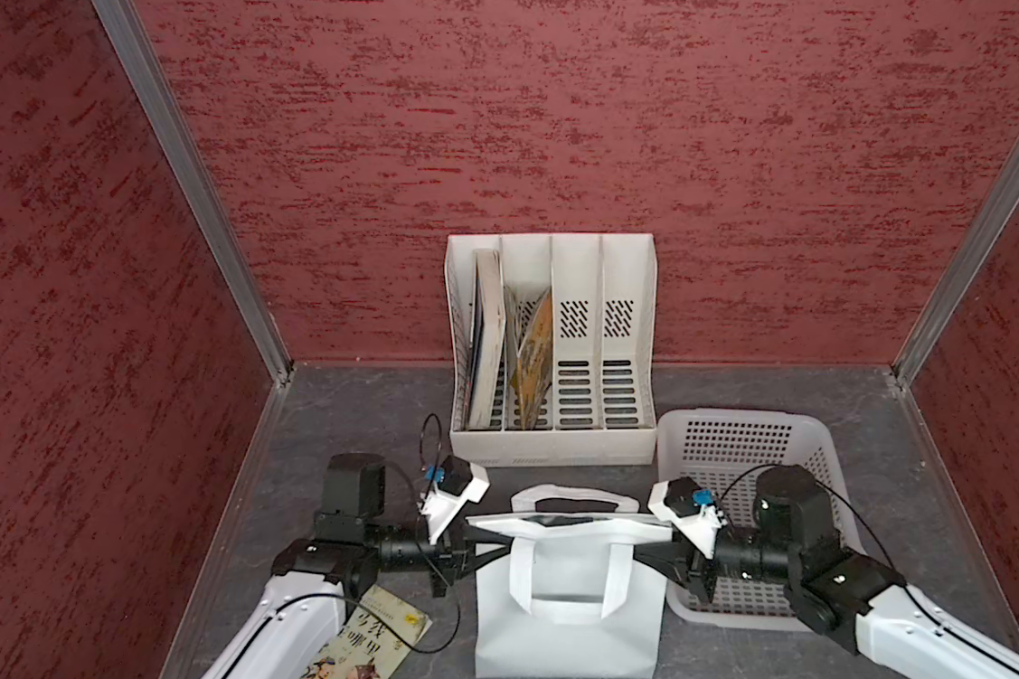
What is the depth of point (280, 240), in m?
1.062
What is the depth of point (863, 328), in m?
1.208
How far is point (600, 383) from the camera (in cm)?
118.8
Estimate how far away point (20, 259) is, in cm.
67.4
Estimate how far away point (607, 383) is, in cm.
119.9
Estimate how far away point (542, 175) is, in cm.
97.0
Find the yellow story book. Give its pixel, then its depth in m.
(530, 323), 0.967 m
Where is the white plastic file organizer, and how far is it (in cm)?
(544, 334), 104.1 cm
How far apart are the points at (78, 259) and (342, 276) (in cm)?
41.2
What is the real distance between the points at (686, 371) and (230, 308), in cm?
81.0
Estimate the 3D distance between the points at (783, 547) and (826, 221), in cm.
62.5
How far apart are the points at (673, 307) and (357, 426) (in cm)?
59.6
